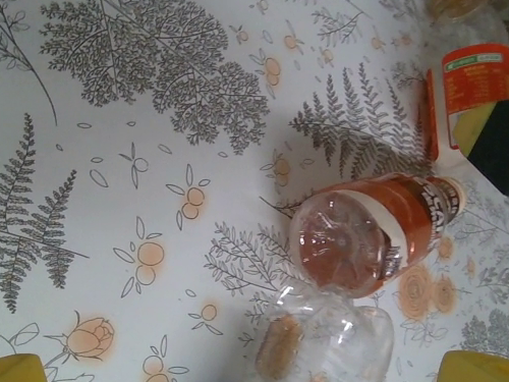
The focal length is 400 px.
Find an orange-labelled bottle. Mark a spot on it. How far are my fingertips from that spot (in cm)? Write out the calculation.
Where the fingertips would meet: at (242, 371), depth: about 9.4 cm
Orange-labelled bottle: at (363, 230), depth: about 18.3 cm
Forward = object depth - fingertip depth = 18.3 - 9.4 = 8.9 cm
Right of the fingertips: about 5.8 cm
Down from the fingertips: about -3.2 cm
Distance = sqrt(forward^2 + right^2 + down^2) = sqrt(8.9^2 + 5.8^2 + (-3.2)^2) = 11.1 cm
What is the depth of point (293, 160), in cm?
23.9
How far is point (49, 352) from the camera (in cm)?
15.9
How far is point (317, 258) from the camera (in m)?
0.207
